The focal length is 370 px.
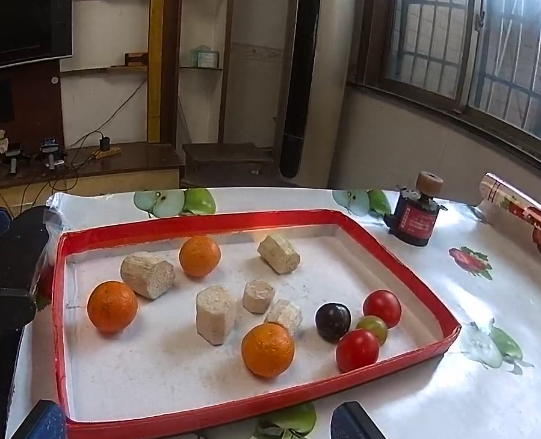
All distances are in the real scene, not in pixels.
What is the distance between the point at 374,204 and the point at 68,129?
76.50 inches

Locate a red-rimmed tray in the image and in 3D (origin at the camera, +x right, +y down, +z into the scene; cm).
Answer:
(245, 405), at (-1.1, 9.7, 17.6)

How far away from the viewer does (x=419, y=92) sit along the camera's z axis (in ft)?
6.000

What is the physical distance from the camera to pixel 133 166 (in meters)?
1.762

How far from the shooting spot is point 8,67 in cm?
149.5

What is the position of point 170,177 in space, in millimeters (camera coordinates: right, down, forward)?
(-497, -222, 1827)

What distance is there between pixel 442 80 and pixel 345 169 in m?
0.833

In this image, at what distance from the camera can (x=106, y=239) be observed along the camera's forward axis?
0.312 meters

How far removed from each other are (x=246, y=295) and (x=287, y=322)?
1.80 inches

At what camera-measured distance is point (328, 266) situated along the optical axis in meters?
0.364

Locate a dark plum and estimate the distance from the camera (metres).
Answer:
(333,320), 0.263 metres

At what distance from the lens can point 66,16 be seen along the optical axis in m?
1.507

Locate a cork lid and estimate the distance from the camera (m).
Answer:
(429, 183), 0.429 m

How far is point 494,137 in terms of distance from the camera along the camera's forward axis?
1338 mm

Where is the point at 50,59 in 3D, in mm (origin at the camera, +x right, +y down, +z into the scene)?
(-1069, -917, 1572)

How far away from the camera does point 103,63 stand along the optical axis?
5.937ft

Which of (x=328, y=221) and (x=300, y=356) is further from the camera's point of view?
(x=328, y=221)

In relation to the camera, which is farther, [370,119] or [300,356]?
[370,119]

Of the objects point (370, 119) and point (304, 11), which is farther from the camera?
point (370, 119)

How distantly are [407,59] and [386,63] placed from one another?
0.137 metres
